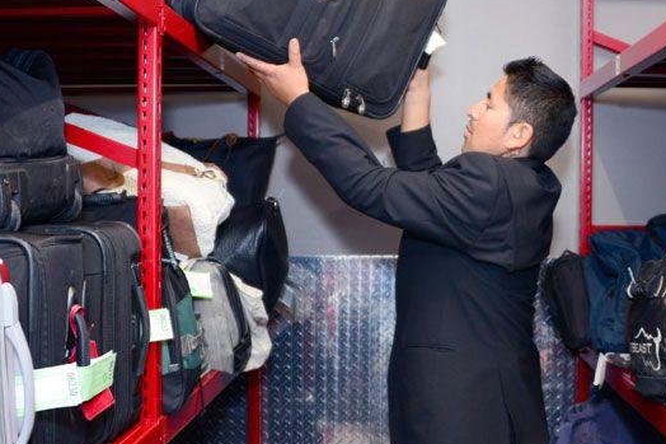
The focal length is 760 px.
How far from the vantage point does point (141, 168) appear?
1.79 metres

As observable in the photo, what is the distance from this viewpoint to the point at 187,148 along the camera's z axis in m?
2.93

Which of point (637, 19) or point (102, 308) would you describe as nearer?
point (102, 308)

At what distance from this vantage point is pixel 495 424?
6.76 feet

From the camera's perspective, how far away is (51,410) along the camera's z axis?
1.30 metres

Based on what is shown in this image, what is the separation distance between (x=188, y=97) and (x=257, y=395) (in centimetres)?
130

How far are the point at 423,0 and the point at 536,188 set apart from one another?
634 millimetres

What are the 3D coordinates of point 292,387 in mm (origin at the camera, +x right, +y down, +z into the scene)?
(-157, 673, 3200)

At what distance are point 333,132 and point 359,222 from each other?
4.41 ft

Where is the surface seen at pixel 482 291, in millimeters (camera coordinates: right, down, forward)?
(421, 197, 2126)

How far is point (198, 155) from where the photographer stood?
2.92 meters

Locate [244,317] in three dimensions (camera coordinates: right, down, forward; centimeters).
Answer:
(-24, 26, 218)

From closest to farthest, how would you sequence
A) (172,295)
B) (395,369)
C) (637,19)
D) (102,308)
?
(102,308) → (172,295) → (395,369) → (637,19)

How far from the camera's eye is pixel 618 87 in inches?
125

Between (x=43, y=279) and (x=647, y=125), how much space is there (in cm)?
267

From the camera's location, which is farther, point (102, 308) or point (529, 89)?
point (529, 89)

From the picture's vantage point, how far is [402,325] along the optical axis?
2.22 meters

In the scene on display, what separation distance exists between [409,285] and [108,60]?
128 cm

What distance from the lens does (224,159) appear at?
2.89 metres

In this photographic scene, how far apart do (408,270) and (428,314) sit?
6.4 inches

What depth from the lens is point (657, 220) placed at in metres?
2.66

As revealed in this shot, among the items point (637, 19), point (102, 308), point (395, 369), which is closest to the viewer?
point (102, 308)

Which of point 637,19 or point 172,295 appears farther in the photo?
point 637,19
